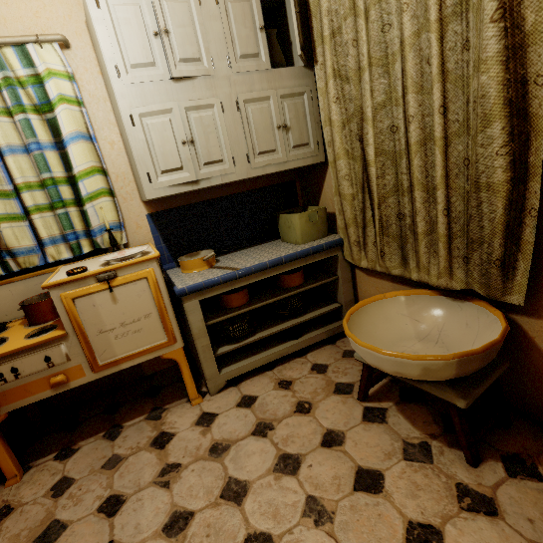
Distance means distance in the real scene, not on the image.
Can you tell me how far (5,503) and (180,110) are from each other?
238 cm

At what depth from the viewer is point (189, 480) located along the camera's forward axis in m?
1.55

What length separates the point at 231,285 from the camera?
6.81 feet

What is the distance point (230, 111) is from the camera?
2024 millimetres

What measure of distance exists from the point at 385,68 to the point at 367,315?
127 cm

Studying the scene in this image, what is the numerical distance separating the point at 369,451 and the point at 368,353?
1.72 feet

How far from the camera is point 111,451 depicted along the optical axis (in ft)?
5.98

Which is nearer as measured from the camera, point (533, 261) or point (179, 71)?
point (533, 261)

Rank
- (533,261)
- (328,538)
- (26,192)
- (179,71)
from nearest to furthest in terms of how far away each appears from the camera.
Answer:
(328,538)
(533,261)
(179,71)
(26,192)

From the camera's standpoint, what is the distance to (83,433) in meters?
2.02

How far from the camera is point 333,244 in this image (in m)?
2.32

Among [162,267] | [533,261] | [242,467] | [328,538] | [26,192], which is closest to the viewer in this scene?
[328,538]

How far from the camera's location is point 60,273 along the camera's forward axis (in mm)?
1869

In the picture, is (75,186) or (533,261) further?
(75,186)

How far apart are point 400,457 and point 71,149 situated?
2524mm

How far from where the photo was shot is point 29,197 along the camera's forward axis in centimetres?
196

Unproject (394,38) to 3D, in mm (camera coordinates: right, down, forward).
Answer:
(584, -1118, 1611)

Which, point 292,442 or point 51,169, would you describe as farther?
point 51,169

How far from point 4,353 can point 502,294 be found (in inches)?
95.2

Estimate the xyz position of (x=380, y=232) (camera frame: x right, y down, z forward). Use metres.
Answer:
(0.63, -0.22, 1.90)

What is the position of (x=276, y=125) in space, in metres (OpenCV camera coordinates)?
(0.03, -0.96, 2.15)

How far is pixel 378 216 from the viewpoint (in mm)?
1878

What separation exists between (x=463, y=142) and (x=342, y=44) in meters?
0.96
